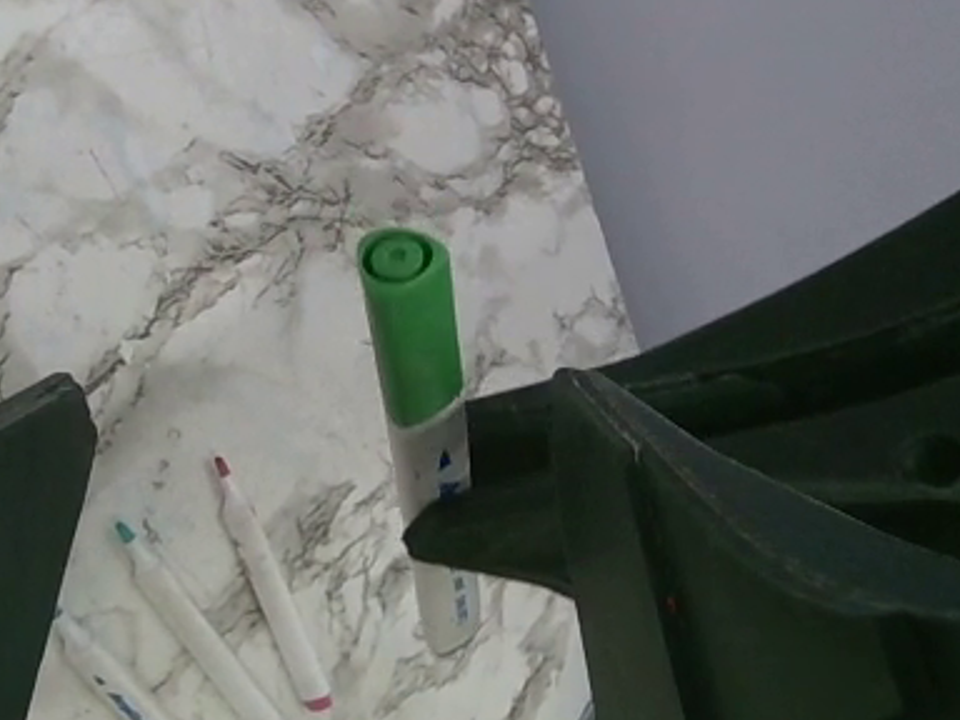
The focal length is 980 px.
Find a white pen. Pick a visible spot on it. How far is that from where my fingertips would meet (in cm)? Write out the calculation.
Where the fingertips would meet: at (316, 392), depth ≈ 14.9 cm
White pen: at (241, 521), depth ≈ 37.4 cm
Forward = object depth - fingertip depth = 37.4 - 14.9 = 22.5 cm
Right of the fingertips ≈ -4.0 cm
Down from the fingertips ≈ 7.7 cm
Distance = sqrt(forward^2 + right^2 + down^2) = sqrt(22.5^2 + (-4.0)^2 + 7.7^2) = 24.1 cm
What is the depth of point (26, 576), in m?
0.121
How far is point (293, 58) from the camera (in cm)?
44.7
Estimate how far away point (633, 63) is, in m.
0.636
